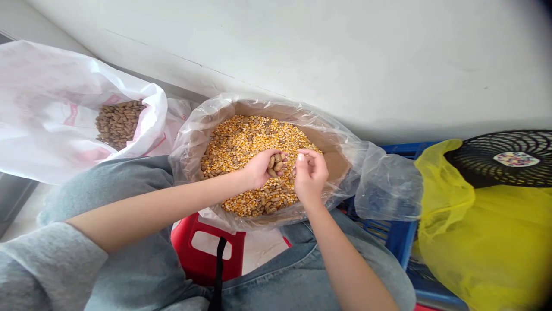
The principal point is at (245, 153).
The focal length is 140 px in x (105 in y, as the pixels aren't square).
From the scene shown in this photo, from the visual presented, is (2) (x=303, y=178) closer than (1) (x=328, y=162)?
Yes

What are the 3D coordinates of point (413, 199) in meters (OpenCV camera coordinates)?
(0.378, 0.137, 0.306)

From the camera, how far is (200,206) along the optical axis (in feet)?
0.579

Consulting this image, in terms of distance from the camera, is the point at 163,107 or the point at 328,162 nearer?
the point at 163,107

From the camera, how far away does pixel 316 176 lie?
0.733 feet

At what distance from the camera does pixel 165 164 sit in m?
0.351

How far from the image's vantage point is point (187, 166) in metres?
0.344

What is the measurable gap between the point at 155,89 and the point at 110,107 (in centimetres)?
35.1

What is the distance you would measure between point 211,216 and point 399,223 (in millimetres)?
470

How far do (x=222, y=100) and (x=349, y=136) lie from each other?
1.260 ft

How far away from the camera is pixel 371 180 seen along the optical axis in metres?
0.340

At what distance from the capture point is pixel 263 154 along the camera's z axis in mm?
236

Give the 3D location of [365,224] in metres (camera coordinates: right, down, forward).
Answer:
(0.346, 0.269, 0.393)

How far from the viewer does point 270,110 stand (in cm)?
40.5

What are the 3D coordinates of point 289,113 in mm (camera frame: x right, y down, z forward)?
(132, -166, 413)

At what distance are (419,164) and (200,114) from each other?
20.64 inches

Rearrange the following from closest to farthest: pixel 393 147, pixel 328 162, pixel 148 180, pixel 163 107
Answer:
pixel 148 180
pixel 163 107
pixel 393 147
pixel 328 162

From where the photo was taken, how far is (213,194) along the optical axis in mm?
184

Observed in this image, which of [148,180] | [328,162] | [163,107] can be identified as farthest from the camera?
[328,162]

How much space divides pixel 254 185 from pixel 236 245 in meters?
0.510

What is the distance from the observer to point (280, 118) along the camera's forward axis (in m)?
0.472

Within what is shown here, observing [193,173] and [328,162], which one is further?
[328,162]

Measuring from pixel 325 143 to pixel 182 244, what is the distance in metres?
0.642
